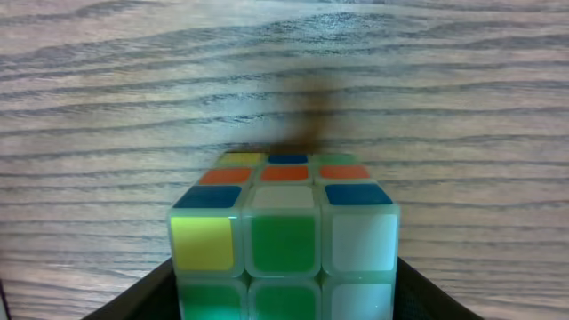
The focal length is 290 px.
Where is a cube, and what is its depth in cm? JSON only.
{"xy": [281, 210], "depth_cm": 6.9}
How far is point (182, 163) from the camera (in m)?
0.126
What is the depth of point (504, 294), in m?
0.137
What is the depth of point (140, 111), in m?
0.121
